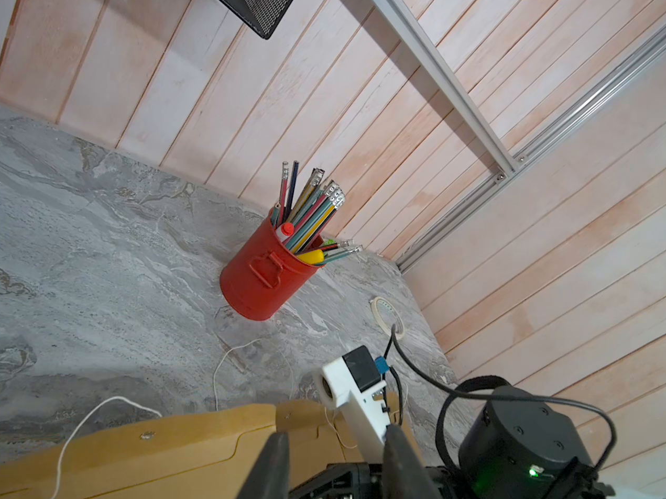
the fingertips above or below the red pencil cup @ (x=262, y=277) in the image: below
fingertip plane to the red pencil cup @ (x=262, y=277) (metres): 0.296
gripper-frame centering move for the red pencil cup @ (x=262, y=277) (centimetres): left by 8.7, down by 13.8
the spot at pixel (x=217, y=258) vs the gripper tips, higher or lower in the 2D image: higher
